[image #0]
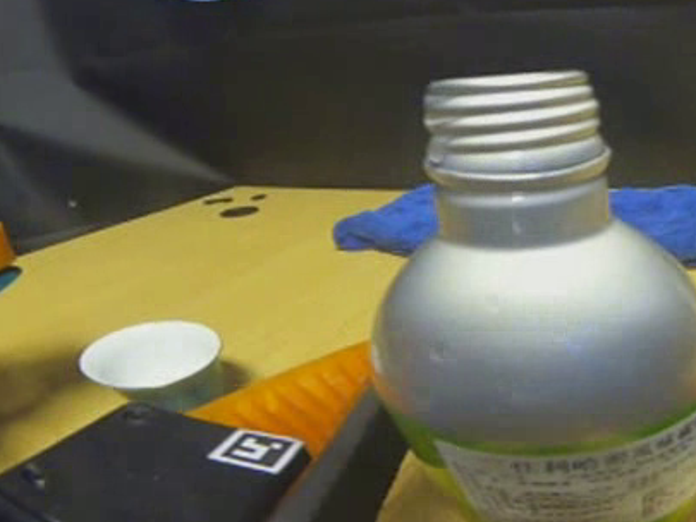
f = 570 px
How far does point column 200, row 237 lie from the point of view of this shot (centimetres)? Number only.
68.1
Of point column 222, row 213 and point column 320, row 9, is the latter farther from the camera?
no
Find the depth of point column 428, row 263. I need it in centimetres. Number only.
10.6
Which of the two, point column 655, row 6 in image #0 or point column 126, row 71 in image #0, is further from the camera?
point column 126, row 71 in image #0
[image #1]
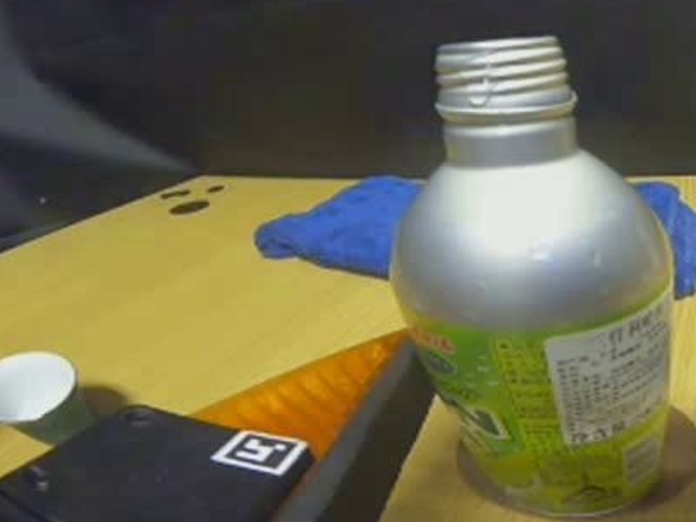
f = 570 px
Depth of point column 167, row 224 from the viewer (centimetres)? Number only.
64.0
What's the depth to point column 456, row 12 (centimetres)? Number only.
47.5
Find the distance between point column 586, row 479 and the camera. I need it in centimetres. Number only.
14.2
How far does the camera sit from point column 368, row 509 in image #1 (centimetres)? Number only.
10.1
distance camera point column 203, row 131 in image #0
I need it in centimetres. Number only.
80.7
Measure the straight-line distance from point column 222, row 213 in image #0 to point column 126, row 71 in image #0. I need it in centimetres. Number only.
27.9
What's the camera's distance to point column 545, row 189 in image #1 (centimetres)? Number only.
10.8
